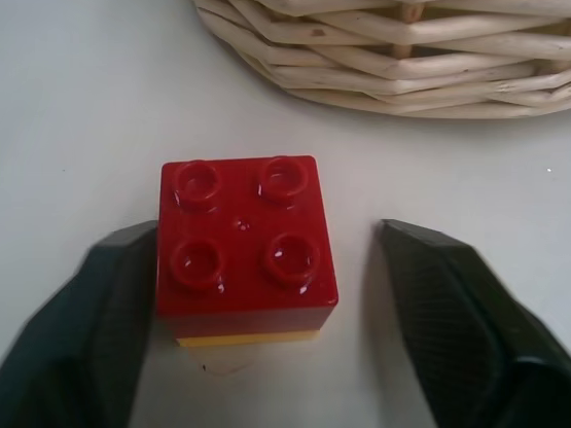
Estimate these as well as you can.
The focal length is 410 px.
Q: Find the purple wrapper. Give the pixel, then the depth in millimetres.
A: can't see any purple wrapper
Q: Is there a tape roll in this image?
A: no
